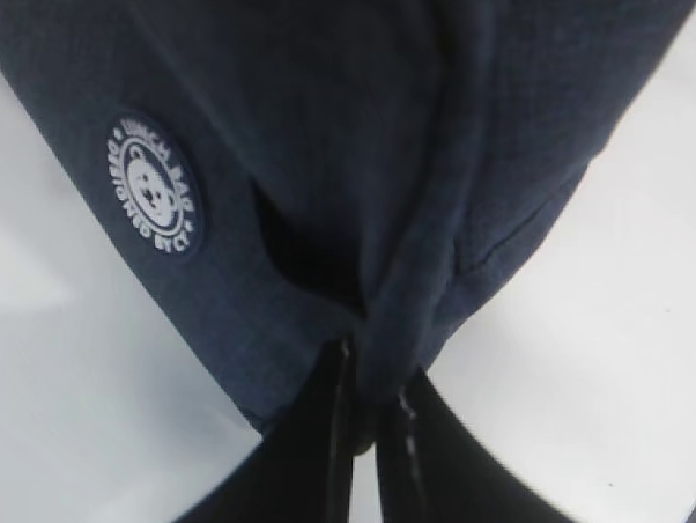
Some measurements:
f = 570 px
What's the distance from my viewpoint to point column 612, row 367 (cm)? Leave out the unit.
21.2
Guess how far point column 186, row 478 is from the lens. (in cm) Leave out the unit.
18.7
I'd like the distance from the camera to point column 141, row 353. (in cm) Leave out the unit.
19.4
Which one is deeper in the image, point column 664, row 477 or point column 405, row 373?
point column 664, row 477
